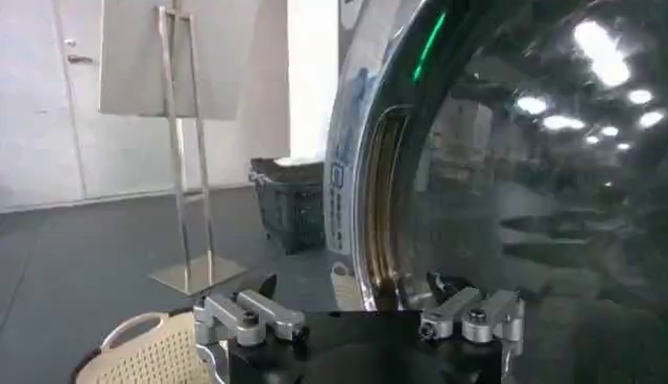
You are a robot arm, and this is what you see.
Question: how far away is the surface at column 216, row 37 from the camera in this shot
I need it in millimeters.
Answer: It's 1291 millimeters away.

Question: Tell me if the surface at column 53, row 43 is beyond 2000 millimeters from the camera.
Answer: yes

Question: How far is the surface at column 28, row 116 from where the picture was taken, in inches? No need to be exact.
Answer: It's roughly 96 inches from the lens.

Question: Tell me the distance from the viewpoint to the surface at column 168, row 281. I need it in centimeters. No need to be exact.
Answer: The depth is 137 centimeters.

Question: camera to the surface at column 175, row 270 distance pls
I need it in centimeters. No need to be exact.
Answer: Somewhere near 146 centimeters.

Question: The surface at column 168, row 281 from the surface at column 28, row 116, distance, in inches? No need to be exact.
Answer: ~81 inches

